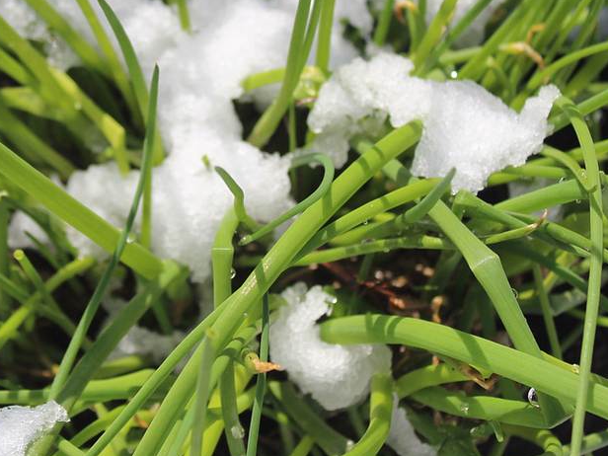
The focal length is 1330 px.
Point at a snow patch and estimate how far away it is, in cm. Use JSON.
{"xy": [441, 113], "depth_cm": 35.3}
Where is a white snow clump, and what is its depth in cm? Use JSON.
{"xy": [183, 99], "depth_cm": 39.9}
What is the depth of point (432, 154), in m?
0.349
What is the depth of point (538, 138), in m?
0.341
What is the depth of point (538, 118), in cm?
34.5
